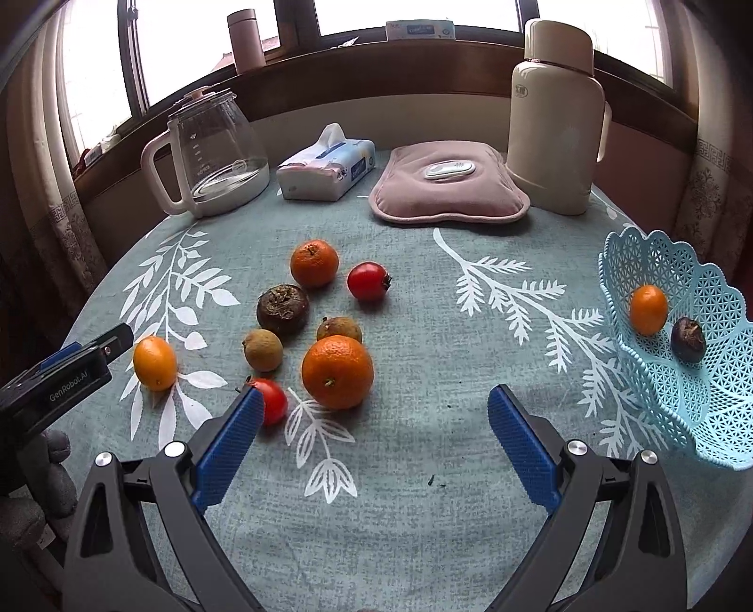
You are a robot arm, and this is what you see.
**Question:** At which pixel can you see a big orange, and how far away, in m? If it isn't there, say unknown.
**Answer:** [338, 372], 0.14 m

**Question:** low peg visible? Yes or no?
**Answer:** No

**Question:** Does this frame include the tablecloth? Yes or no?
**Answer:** Yes

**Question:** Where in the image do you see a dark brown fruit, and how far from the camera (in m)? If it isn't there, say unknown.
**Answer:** [283, 308], 0.19 m

